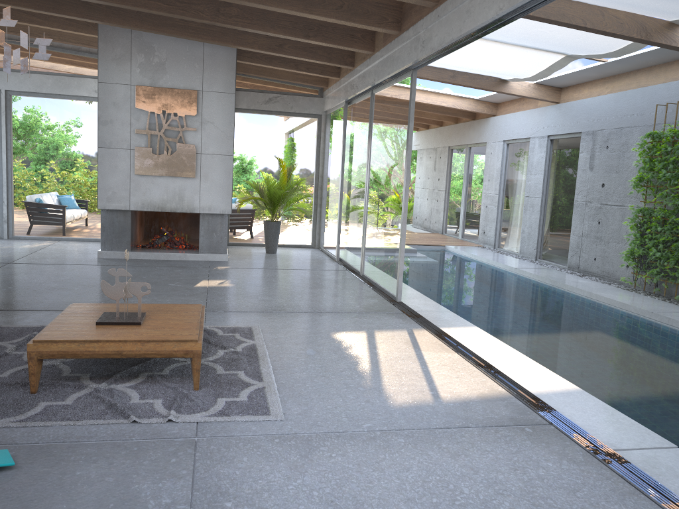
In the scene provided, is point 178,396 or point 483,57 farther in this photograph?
point 483,57

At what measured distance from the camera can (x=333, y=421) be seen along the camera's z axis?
3.53 metres

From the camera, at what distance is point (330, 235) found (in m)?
10.9

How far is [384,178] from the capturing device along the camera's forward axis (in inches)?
307

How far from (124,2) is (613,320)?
704 centimetres

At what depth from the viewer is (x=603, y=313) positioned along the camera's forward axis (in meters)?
7.40

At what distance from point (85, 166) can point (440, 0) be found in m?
7.91

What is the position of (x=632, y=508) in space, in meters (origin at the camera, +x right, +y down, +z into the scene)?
(1.36, 1.18, 2.74)

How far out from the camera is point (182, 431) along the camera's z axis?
3.27 metres

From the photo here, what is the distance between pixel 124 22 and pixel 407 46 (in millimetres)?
4250

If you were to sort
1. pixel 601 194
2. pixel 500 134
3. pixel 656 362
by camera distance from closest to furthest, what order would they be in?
pixel 656 362 → pixel 601 194 → pixel 500 134

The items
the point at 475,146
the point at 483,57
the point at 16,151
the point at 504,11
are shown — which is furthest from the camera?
the point at 475,146

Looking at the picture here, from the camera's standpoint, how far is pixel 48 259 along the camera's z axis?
8.82m

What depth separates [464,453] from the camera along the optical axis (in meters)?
3.20

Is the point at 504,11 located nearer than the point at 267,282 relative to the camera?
Yes

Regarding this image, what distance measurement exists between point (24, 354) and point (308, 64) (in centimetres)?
701

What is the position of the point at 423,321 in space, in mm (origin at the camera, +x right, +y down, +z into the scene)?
(883, 701, 6187)

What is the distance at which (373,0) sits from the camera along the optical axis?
6609 mm

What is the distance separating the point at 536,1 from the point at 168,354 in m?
3.44

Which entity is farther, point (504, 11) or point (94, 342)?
point (504, 11)

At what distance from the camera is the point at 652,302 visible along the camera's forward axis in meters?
7.94

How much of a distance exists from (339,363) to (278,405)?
1.02 metres

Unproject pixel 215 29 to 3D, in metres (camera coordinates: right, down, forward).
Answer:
(-1.79, -3.26, 8.52)
